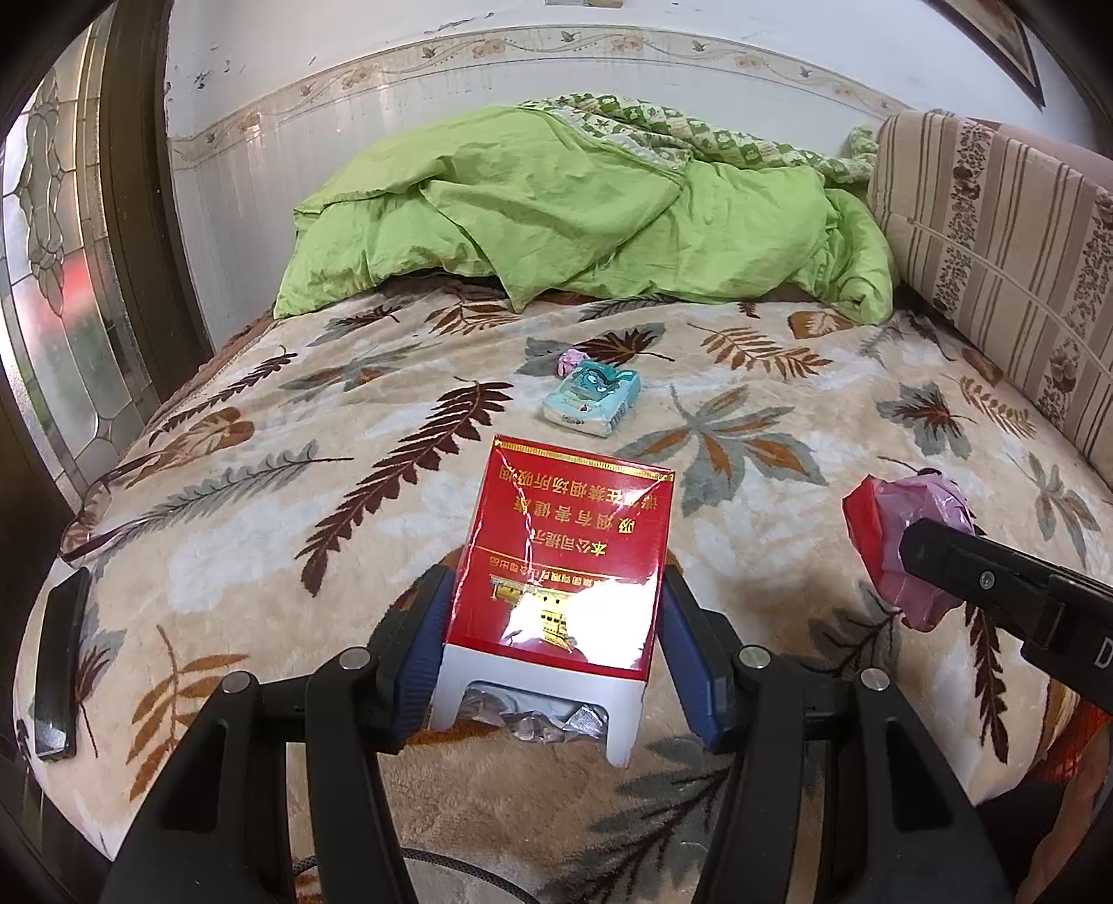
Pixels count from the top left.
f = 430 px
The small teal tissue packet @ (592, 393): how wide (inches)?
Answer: 2.3 in
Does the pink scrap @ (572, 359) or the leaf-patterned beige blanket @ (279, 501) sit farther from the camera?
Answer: the pink scrap
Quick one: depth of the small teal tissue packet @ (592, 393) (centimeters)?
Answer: 32.1 cm
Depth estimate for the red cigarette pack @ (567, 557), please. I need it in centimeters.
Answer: 10.9 cm
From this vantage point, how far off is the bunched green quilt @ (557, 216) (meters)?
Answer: 0.504 m
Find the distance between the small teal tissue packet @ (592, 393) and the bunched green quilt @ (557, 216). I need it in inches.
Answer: 13.1 in
